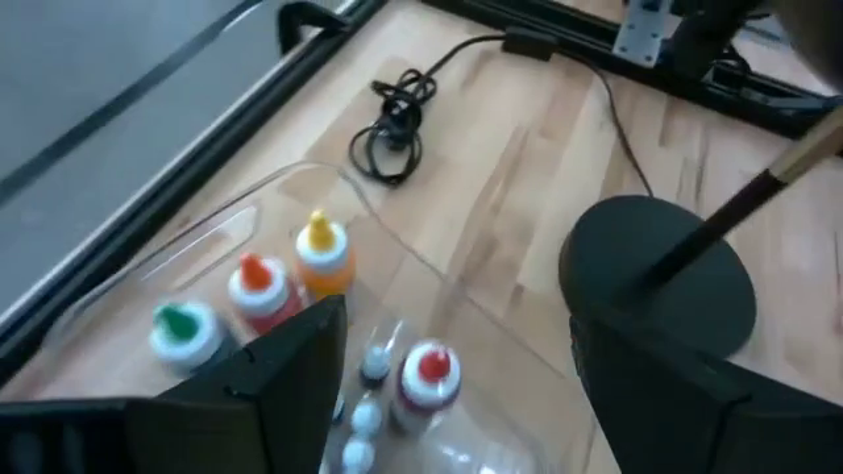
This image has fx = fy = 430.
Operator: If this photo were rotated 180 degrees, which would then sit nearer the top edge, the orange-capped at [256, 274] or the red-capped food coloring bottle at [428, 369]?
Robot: The red-capped food coloring bottle.
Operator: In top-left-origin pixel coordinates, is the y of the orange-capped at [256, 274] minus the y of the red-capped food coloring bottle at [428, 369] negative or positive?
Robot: Negative.
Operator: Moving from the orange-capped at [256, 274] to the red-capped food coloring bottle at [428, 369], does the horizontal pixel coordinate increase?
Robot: Yes.
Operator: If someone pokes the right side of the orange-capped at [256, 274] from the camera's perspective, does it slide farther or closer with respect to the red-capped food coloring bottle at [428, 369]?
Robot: Farther.
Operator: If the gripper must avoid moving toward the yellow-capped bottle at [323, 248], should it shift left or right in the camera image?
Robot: Right.
